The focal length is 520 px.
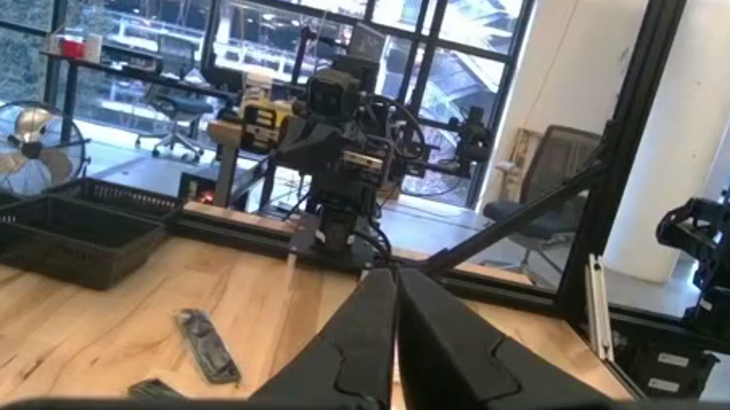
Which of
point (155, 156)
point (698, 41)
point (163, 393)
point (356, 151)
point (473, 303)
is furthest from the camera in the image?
point (155, 156)

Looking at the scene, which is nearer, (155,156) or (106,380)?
(106,380)

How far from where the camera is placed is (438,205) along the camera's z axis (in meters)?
4.290

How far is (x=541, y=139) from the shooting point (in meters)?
4.000

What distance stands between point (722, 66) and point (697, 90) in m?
0.222

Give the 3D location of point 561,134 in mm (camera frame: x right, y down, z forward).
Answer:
(1345, -485, 3578)

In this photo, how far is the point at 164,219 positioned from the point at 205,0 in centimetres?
368.0

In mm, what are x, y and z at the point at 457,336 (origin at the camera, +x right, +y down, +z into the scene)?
(13, 19, 74)

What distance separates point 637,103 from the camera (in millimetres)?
712

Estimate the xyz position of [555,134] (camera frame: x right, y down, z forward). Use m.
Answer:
(1.308, -0.487, 3.598)

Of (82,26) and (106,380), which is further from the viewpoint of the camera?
(82,26)

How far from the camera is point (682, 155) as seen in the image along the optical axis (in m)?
3.758

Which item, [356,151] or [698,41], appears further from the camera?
[698,41]

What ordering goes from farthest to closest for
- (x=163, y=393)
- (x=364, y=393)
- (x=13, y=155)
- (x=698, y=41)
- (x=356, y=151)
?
(x=698, y=41)
(x=13, y=155)
(x=356, y=151)
(x=163, y=393)
(x=364, y=393)

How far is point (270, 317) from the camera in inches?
22.63

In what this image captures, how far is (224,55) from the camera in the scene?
3933mm

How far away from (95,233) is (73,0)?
4.060 meters

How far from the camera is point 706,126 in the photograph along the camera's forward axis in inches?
145.70

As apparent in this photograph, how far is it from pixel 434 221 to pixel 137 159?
2403 mm

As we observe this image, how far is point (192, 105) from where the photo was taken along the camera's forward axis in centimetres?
403.6

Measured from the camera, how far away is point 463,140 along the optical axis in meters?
2.178

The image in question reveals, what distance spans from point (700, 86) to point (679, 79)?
0.486 ft

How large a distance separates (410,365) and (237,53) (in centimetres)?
413.7
